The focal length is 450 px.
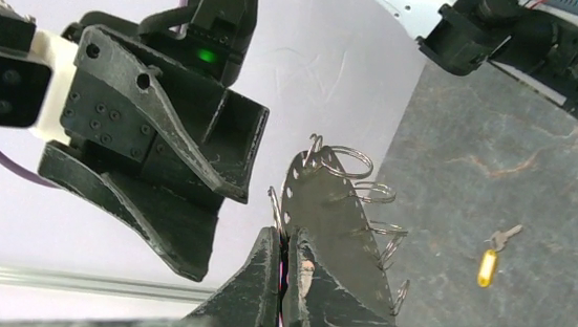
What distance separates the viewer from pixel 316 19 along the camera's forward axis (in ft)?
2.607

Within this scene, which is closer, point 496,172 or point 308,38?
point 496,172

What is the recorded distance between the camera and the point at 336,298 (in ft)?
0.293

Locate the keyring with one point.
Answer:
(487, 268)

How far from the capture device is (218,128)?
0.230 meters

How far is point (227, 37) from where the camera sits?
346 mm

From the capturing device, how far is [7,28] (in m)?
0.235

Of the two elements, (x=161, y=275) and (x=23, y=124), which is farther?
(x=161, y=275)

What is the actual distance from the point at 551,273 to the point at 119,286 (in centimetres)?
87.1

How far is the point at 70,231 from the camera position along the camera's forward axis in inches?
36.79

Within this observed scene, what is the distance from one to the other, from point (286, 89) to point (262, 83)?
0.047 metres

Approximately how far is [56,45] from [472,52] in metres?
0.411

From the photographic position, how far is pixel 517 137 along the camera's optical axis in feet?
1.838

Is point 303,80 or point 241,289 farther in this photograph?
point 303,80

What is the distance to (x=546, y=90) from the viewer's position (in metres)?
0.532

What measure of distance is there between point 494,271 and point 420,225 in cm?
18.8

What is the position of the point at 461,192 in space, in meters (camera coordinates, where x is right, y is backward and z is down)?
(0.248, -0.650, 0.042)

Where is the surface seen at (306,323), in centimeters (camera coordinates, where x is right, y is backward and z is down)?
(0.3, -7.5, 2.7)
